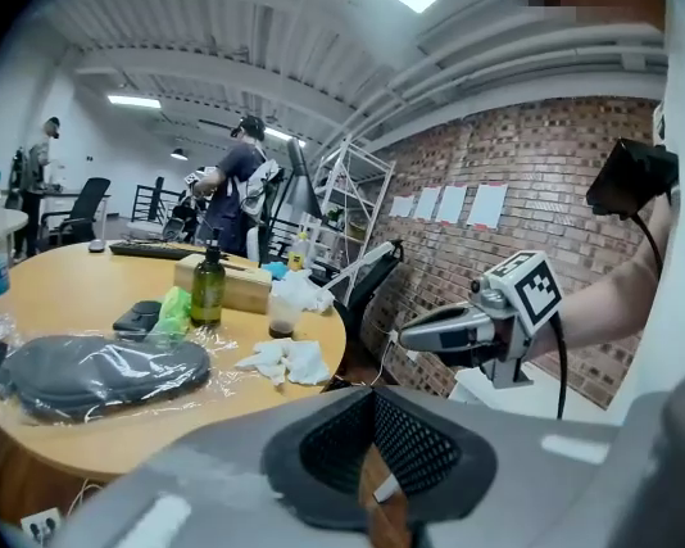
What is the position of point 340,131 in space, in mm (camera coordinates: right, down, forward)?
(-80, -2316, 2809)

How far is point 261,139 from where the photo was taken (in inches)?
48.06

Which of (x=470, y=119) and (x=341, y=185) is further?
(x=341, y=185)

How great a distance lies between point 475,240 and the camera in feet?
3.455

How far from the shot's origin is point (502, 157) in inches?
36.93

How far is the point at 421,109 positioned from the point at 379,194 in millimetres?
1160

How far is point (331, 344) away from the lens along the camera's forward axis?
0.422 meters

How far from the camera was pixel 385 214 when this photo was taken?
6.678 feet

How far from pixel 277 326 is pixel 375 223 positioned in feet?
6.543

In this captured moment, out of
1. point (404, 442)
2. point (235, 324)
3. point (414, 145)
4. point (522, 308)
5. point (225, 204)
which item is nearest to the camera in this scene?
point (404, 442)

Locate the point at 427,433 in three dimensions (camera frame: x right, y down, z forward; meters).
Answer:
(0.032, 0.063, 0.058)

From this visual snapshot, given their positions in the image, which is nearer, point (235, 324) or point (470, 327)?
point (470, 327)

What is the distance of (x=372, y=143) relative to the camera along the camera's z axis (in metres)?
2.845

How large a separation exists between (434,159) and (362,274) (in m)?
1.366

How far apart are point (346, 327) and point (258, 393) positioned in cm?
102.5

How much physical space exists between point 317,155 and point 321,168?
192.6cm

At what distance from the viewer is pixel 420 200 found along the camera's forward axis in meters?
1.599

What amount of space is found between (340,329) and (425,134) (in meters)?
2.212

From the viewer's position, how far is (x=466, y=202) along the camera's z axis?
45.57 inches

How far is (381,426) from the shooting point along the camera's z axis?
0.284 ft

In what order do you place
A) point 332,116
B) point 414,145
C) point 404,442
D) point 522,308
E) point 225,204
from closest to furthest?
point 404,442
point 522,308
point 225,204
point 414,145
point 332,116

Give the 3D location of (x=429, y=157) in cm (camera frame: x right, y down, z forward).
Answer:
(79.4, -113.3, 160.0)

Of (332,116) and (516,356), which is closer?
(516,356)
